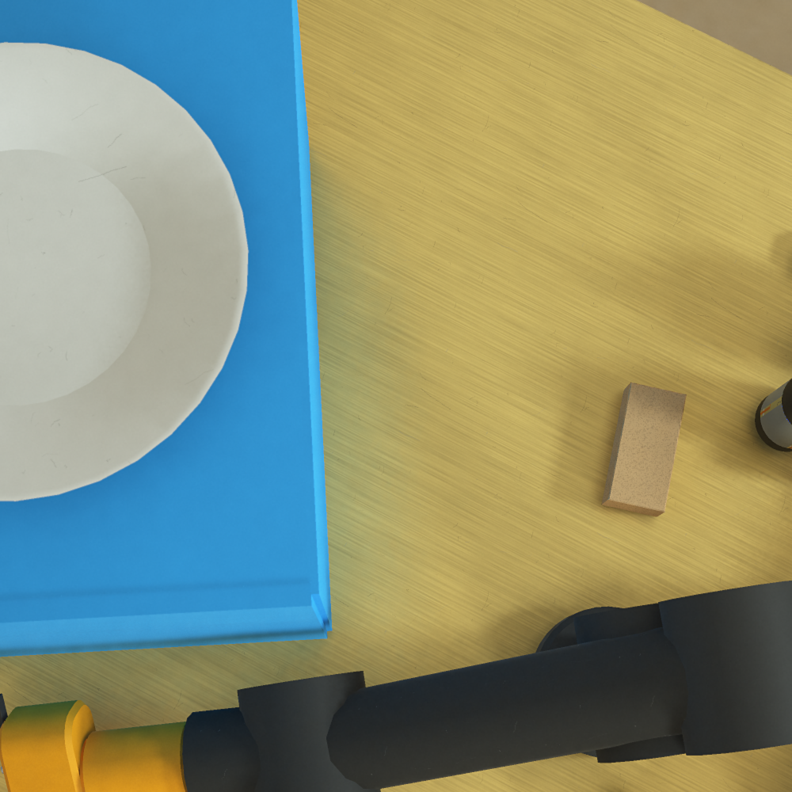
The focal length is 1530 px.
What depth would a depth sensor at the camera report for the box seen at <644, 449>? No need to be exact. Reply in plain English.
Relative to the camera, the box seen at <644, 449> sits at a depth of 1.06 m.
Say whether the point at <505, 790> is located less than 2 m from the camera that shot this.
Yep
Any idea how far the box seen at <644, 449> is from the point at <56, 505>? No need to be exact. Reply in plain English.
Taking depth into account, the box seen at <644, 449> and the point at <56, 505> are 0.50 m apart.
